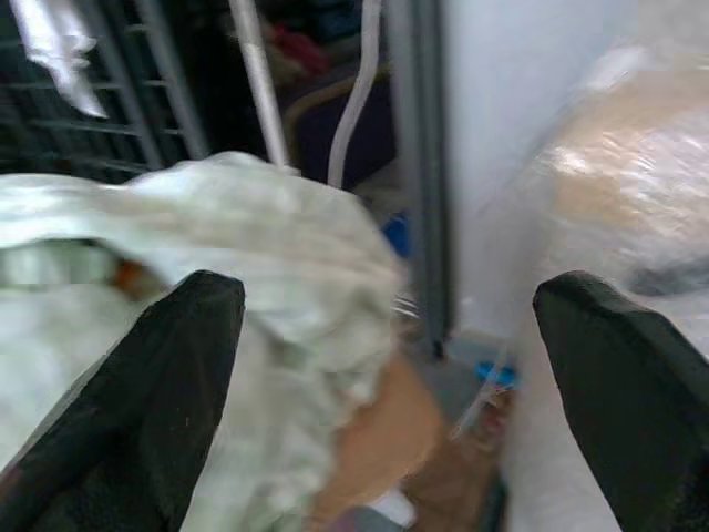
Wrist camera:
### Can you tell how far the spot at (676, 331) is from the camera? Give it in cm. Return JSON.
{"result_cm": 7.3}

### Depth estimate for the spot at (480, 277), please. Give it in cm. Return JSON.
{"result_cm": 91.4}

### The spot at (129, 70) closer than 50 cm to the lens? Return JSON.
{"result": false}

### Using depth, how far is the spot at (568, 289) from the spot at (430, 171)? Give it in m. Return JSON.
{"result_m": 0.810}

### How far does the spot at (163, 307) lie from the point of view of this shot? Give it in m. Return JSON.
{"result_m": 0.077}

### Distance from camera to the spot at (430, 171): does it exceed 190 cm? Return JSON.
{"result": false}

